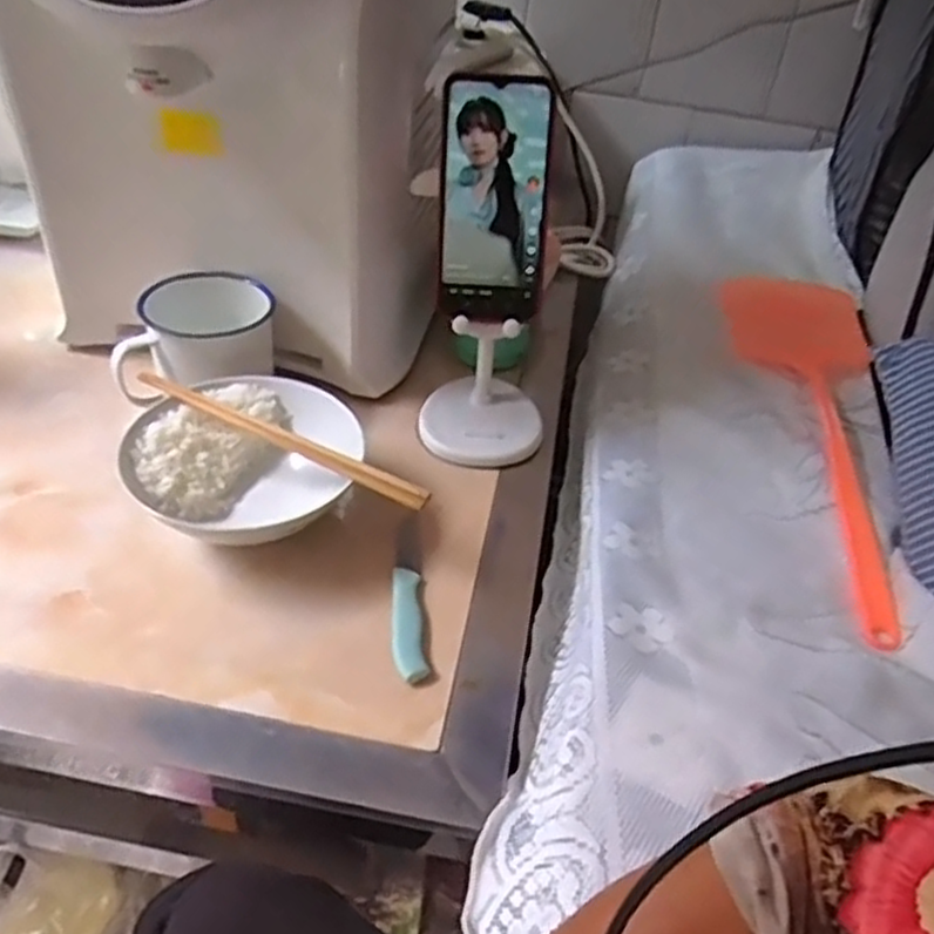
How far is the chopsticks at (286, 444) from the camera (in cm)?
54.8
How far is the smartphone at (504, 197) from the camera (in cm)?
57.1
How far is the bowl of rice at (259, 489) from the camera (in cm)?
57.1
